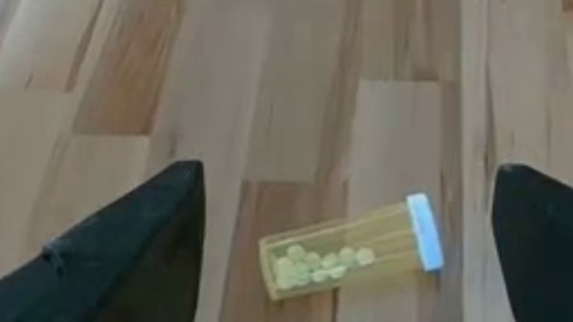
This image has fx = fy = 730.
Operator: For a two-finger grasp, how wide is the pale yellowish bottle @ (379,244)?
Robot: 2.4 cm
Operator: Estimate the distance from the camera to the pale yellowish bottle @ (379,244).
Robot: 27.6 cm
Operator: how long the pale yellowish bottle @ (379,244) in real life
Robot: 6.9 cm
